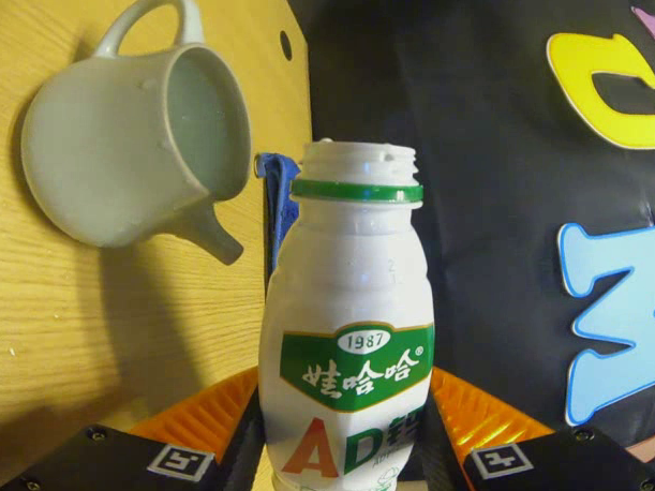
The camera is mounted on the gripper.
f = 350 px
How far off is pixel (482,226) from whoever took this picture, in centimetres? 41.2 centimetres.
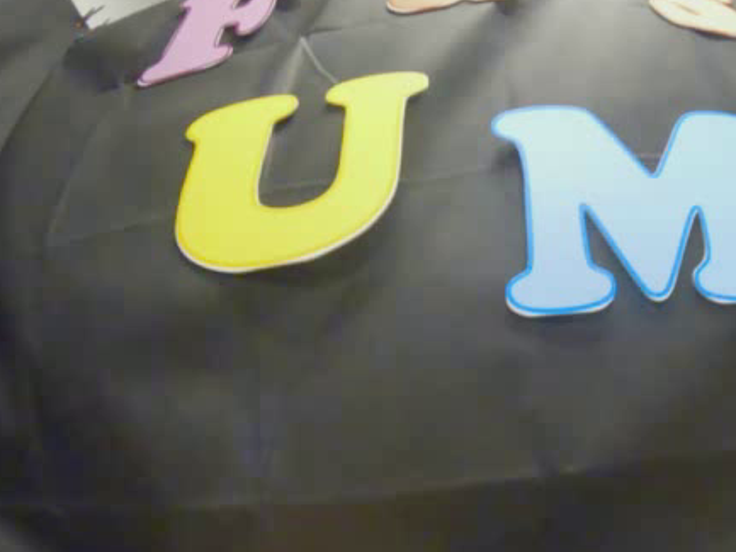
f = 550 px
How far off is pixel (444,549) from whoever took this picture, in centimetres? 50.7 centimetres.
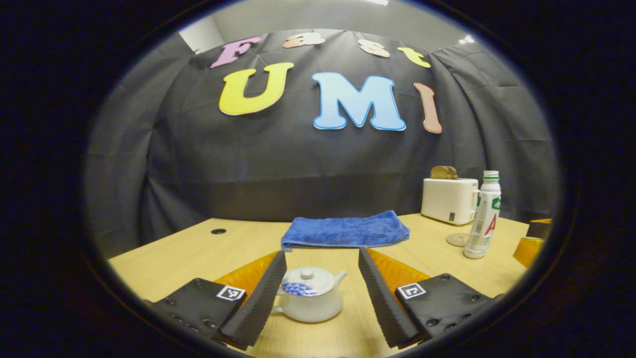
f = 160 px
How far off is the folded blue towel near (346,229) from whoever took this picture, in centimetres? 41.6 centimetres.
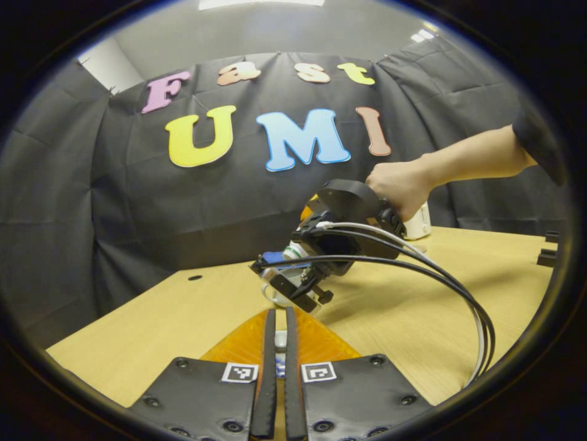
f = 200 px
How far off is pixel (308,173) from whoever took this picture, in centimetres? 79.4 centimetres.
